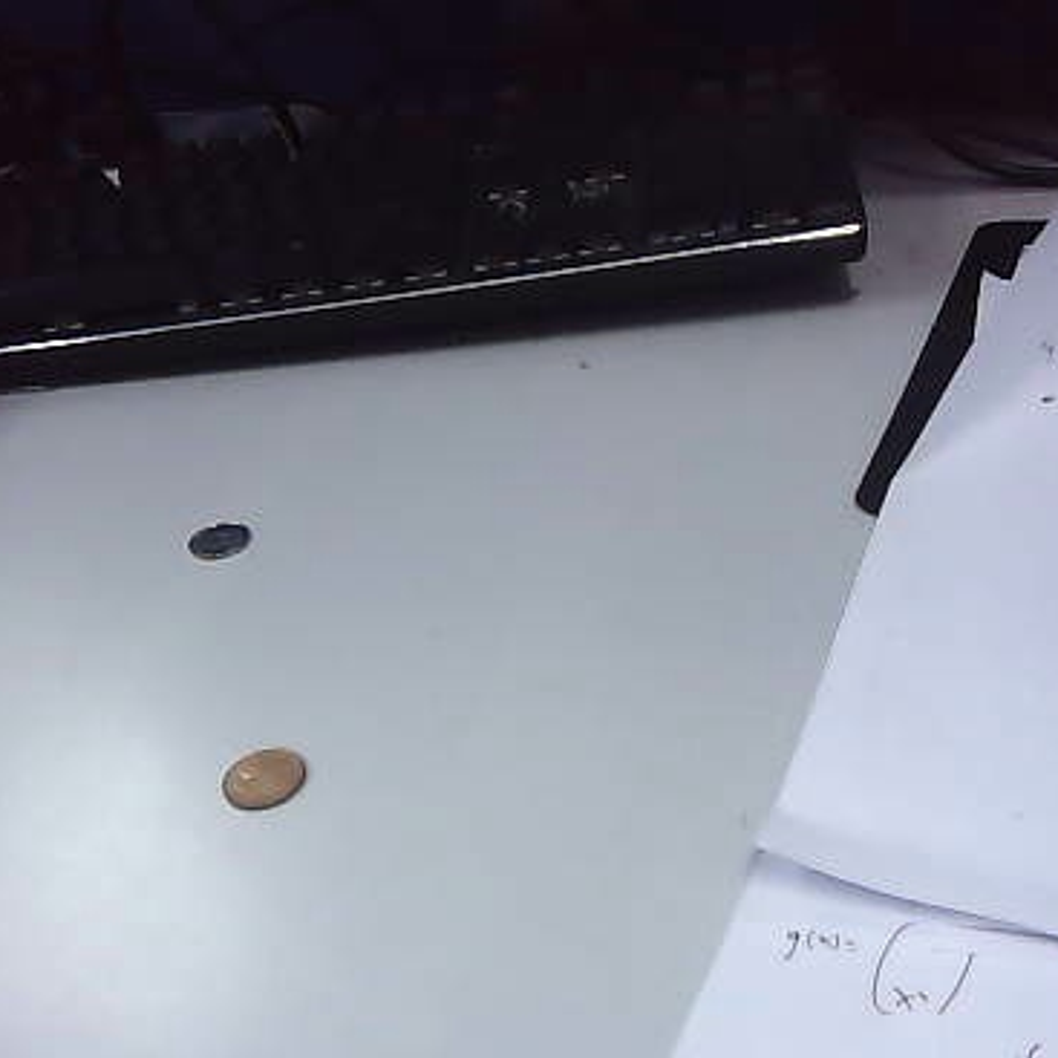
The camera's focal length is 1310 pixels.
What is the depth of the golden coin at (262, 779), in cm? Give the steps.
Real size ≈ 2.2 cm
Endpoints: (220, 779), (307, 779)
Size in pixels = 307 - 220 = 87 px
Depth = focal length * real size / size in pixels = 1310 * 2.2 / 87 = 33.1 cm
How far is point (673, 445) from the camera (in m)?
0.412
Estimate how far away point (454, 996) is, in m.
0.260
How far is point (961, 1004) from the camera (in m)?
0.243
